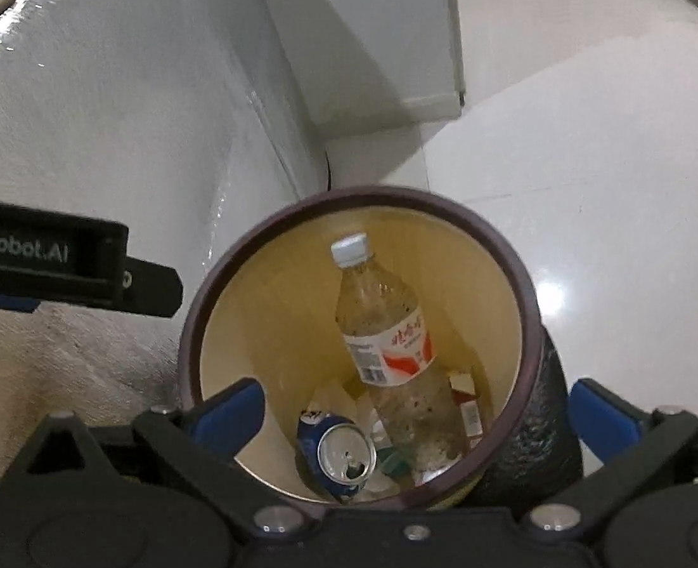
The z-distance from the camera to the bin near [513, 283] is 0.297m.
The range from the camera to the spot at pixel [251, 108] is 0.722m.
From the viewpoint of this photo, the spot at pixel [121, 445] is 0.083m away.
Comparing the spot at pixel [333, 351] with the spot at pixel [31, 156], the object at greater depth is the spot at pixel [333, 351].
